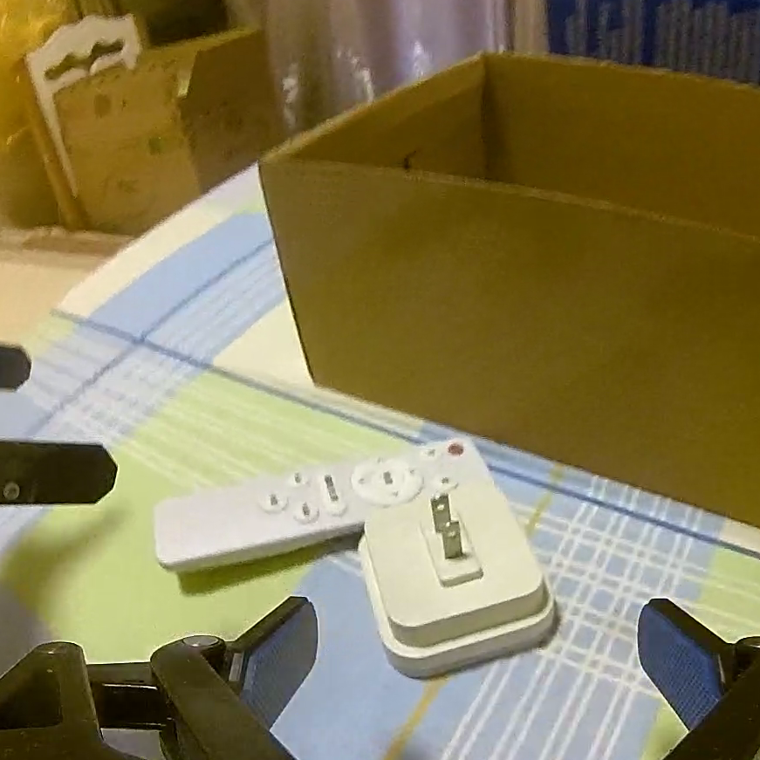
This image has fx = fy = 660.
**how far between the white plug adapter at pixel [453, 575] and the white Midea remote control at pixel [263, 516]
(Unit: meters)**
0.089 m

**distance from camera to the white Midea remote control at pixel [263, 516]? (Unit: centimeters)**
25.7 cm

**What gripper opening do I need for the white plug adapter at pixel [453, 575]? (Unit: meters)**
0.058 m

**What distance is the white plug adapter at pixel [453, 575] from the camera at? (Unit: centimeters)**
22.0 cm

